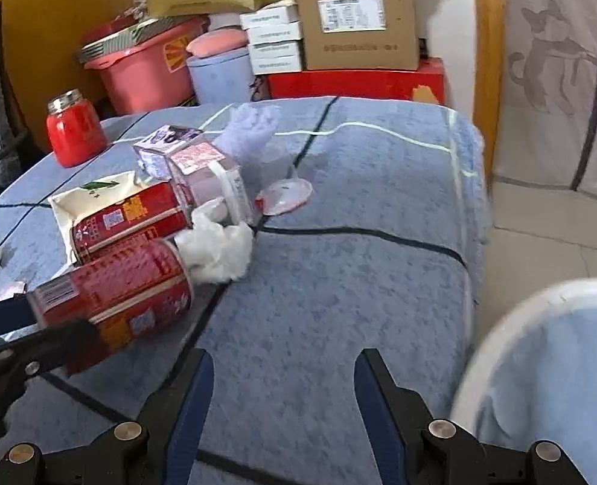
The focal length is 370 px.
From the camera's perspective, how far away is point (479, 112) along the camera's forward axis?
835 millimetres

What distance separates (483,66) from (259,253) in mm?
819

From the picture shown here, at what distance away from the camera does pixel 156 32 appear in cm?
75.1

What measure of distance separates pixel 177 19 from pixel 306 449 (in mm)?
990

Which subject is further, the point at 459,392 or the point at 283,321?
the point at 283,321

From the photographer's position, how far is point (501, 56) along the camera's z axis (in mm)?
723

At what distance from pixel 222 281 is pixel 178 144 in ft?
0.583

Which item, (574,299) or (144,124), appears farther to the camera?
(144,124)

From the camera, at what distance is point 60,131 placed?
43.2 cm

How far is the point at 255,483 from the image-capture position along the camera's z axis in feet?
0.434

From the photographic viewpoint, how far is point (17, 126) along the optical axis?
0.544 metres

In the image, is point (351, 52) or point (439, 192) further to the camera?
point (351, 52)

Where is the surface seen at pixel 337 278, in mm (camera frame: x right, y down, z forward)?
(23, 21, 219)

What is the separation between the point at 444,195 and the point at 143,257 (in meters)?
0.229

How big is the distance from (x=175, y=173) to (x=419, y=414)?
0.249 metres

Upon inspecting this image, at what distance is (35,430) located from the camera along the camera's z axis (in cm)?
15.5

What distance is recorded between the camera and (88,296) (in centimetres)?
16.0

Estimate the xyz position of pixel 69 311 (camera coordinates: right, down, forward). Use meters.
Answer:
(-0.110, 0.032, 0.152)

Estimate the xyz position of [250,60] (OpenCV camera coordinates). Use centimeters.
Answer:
(-10.7, -42.9, 79.7)

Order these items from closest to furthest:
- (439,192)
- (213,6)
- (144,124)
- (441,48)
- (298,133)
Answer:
(439,192) → (298,133) → (144,124) → (213,6) → (441,48)

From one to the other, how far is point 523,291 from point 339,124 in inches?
29.20

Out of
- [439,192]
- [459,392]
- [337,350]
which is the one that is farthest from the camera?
[439,192]

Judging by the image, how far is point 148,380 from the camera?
182 millimetres
